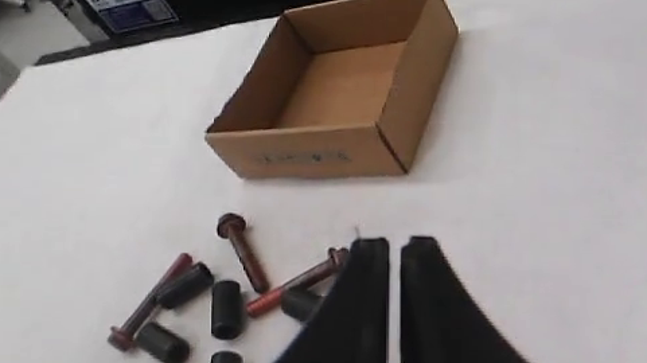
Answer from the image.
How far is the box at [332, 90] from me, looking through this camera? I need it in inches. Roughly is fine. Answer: Approximately 21 inches.
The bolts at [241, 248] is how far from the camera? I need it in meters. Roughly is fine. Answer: Approximately 0.44 meters.
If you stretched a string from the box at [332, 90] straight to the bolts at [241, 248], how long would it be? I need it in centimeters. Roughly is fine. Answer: Approximately 16 centimeters.
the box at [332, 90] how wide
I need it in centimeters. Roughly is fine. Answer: Approximately 16 centimeters.
